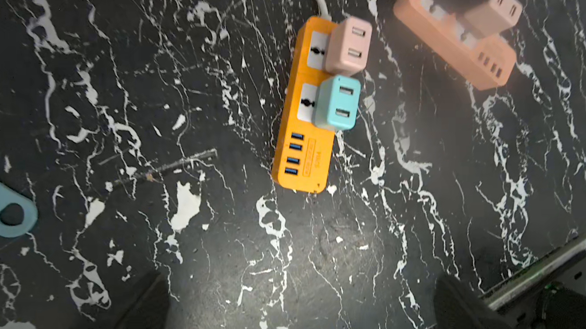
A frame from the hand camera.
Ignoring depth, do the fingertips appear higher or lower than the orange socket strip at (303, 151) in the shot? The fingertips are lower in the shot.
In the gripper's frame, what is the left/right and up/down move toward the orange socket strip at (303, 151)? Move the gripper 0.2 centimetres left and 6.0 centimetres down.
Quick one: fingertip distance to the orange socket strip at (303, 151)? The gap is 18.6 centimetres.
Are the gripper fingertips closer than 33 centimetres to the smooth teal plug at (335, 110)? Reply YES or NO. YES
